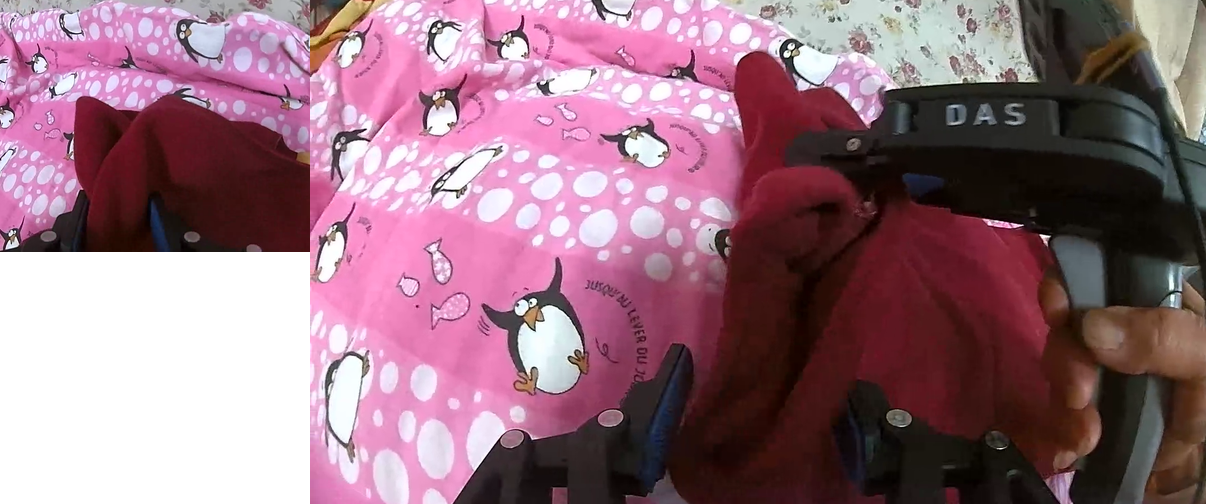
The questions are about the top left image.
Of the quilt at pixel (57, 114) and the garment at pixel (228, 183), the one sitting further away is the quilt.
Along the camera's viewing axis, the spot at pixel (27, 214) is 17.3 cm out.
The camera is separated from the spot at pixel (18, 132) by 25.3 cm.
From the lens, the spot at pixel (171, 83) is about 22.7 cm away.
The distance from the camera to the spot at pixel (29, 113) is 27.8 cm.
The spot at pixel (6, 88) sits 26.7 cm from the camera.
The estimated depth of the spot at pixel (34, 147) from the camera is 22.2 cm.
